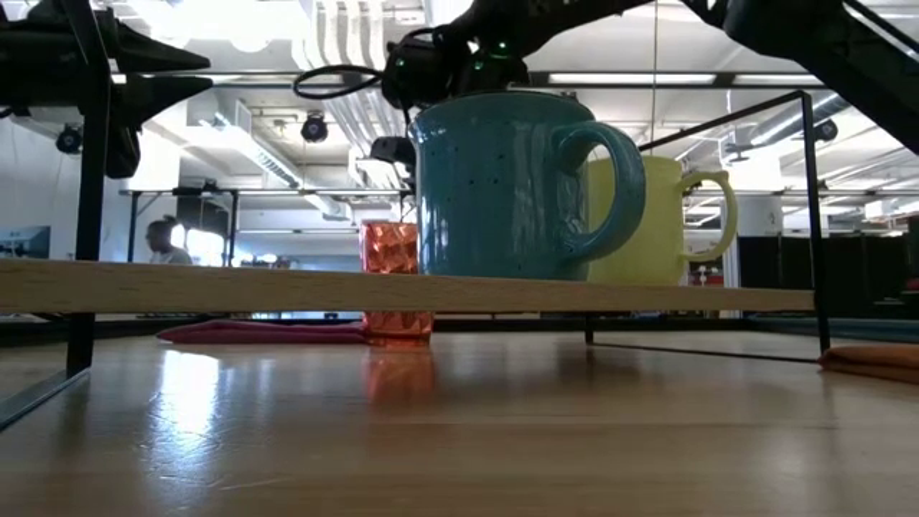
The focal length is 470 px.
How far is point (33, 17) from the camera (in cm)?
37.8
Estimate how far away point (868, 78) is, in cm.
38.9
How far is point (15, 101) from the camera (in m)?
0.369
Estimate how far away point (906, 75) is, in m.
0.381
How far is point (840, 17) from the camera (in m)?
0.399
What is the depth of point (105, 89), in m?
0.412
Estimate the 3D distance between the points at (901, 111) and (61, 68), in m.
0.675
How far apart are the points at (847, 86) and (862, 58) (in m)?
0.026
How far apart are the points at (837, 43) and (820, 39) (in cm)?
1.3
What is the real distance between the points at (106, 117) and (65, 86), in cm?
3.8
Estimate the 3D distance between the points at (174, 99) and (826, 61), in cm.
58.3
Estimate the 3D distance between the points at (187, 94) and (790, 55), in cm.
56.0
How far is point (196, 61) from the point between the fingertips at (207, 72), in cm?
1.7
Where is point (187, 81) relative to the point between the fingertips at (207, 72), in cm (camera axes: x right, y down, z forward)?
-1.8, 0.9, -0.2
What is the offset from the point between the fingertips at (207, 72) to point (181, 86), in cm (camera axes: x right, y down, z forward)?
-1.9, 1.6, -0.8
